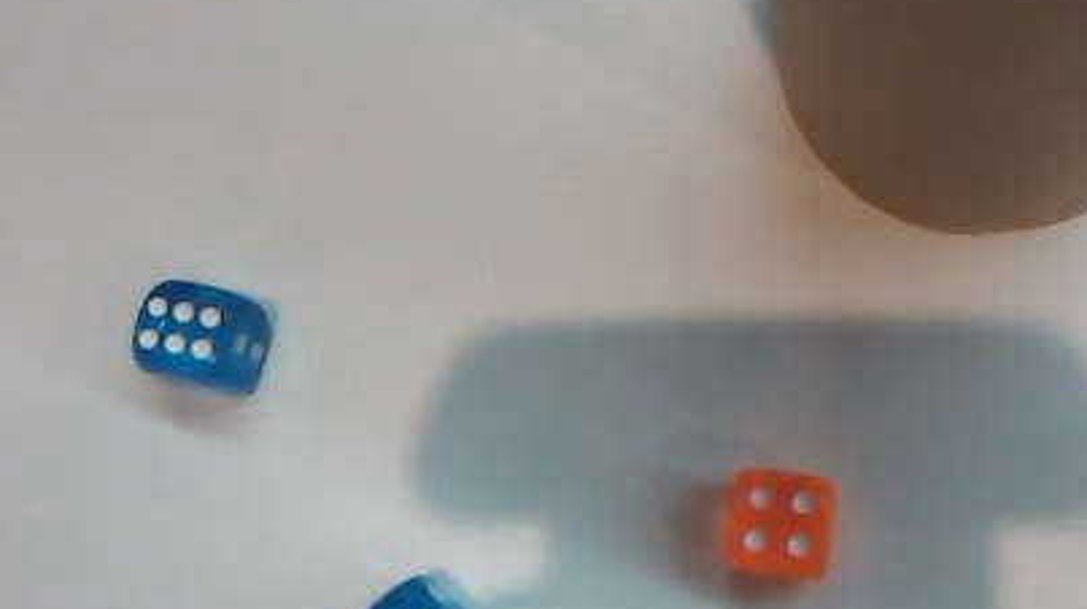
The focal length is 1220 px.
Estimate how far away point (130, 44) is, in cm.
16.4
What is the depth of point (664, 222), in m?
0.155
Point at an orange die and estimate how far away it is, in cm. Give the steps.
Pixel: (780, 507)
Edges: (726, 518), (831, 530)
Size in pixels = √((831 − 726)² + (530 − 518)²) = 106 px
Real size ≈ 1.2 cm
Depth = focal length × real size ÷ size in pixels = 1220 × 1.2 ÷ 106 = 13.8 cm
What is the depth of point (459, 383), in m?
0.153
